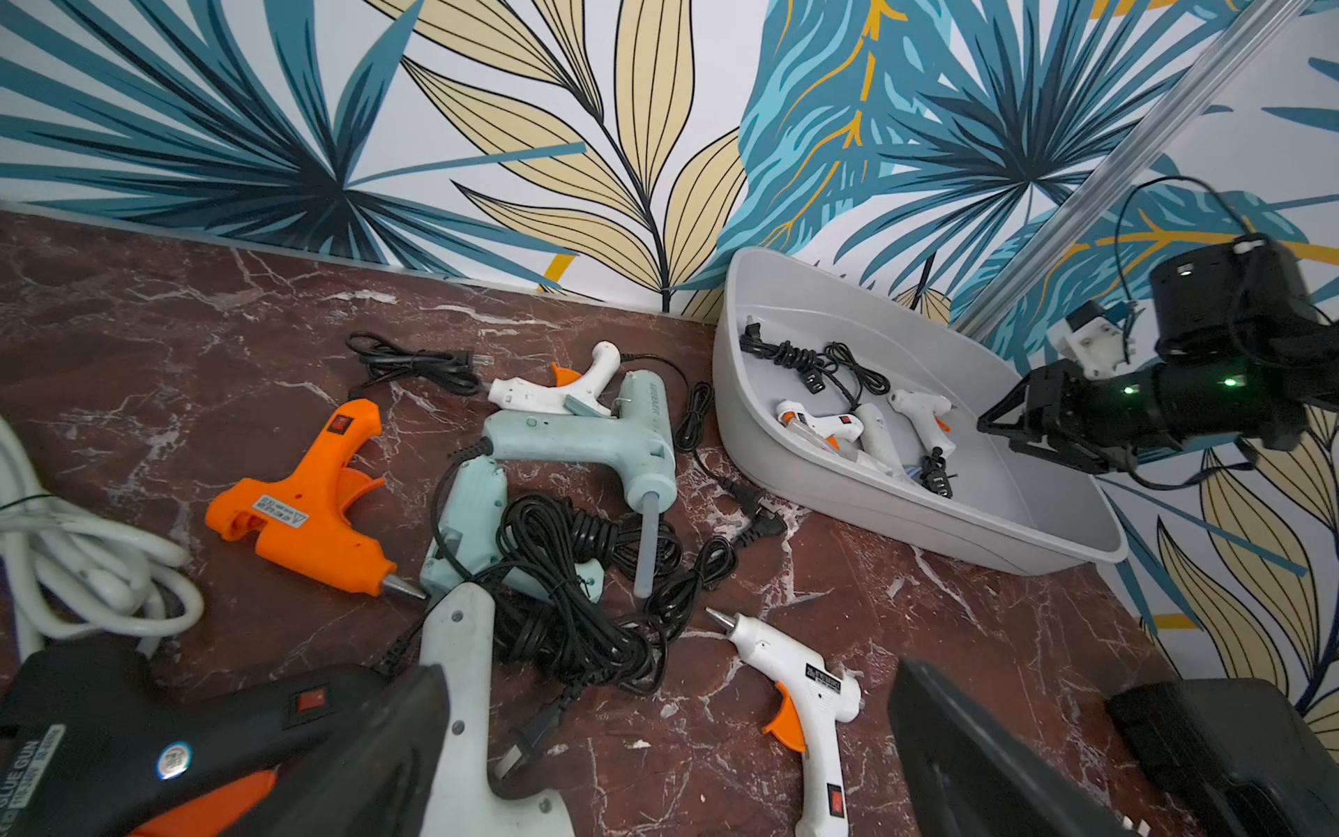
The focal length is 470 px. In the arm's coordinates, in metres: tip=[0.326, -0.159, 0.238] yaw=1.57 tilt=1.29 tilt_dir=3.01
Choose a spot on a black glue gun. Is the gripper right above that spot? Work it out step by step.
Black glue gun: pixel (145, 732)
Going straight down, the gripper lands at: (507, 819)
Error right in the picture: about -0.152 m
Error up in the picture: about 0.021 m
Picture right, in the arm's axes = (cos(yaw), sin(yaw)) = (cos(1.57), sin(1.57)) = (0.001, 1.000)
Picture up, in the arm's axes = (-sin(yaw), cos(yaw)) = (-1.000, 0.001)
Move = error right * picture right + error up * picture up = -0.152 * (0.001, 1.000) + 0.021 * (-1.000, 0.001) = (-0.021, -0.152) m
Target = tip + move = (0.326, -0.159) + (-0.021, -0.152) = (0.305, -0.311) m
Length of the move = sqrt((-0.021)^2 + (-0.152)^2) = 0.153 m
Lined up (within 0.02 m)? 0.153 >= 0.02, so no
